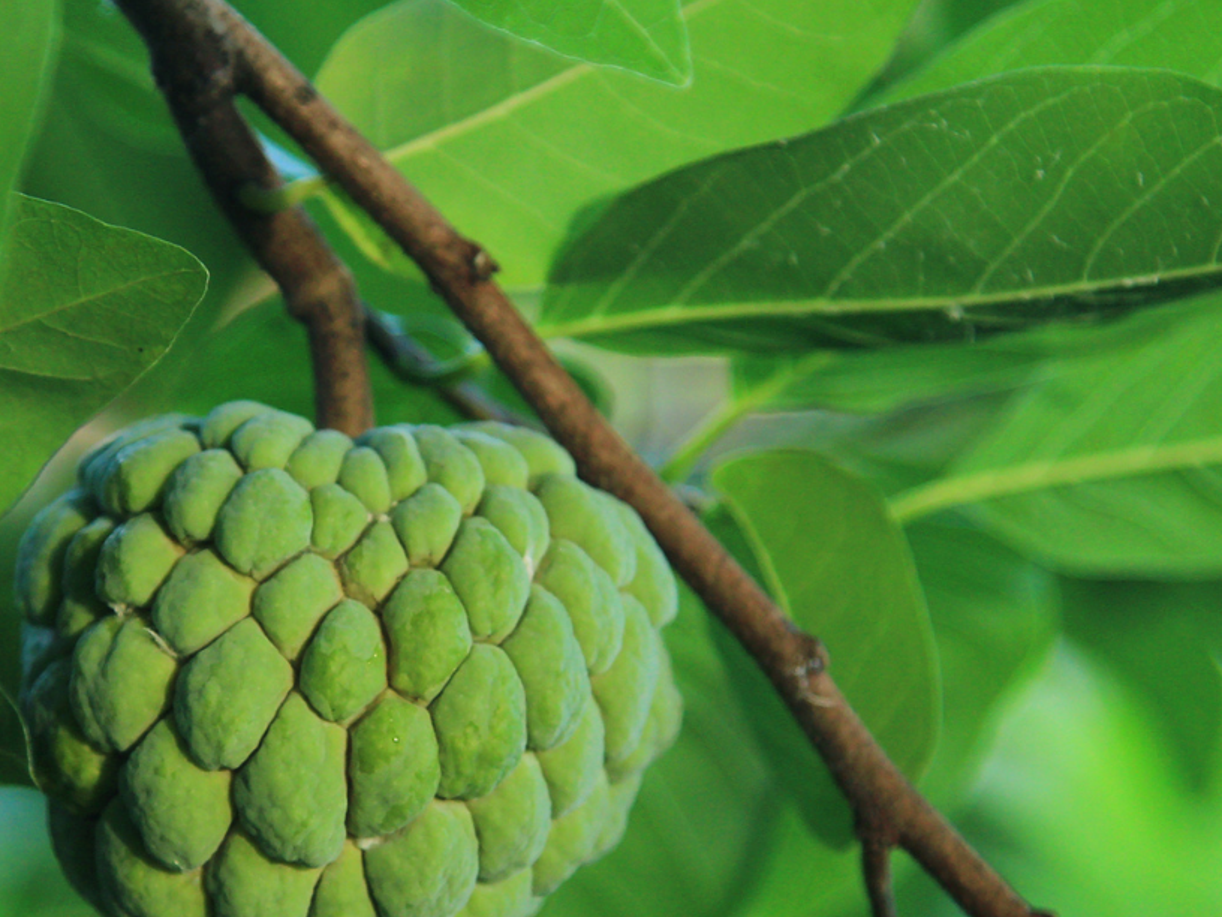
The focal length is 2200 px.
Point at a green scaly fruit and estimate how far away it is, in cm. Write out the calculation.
Location: (333, 698)
Edge pixels: (36, 772), (673, 612)
Span in the image = sqrt((673 - 36)**2 + (772 - 612)**2) = 657 px
Real span ~ 7.5 cm
Depth = focal length * real span / span in the image = 2200 * 7.5 / 657 = 25.1 cm
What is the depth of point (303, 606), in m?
0.246
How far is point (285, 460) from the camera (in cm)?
25.8
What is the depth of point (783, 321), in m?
0.298
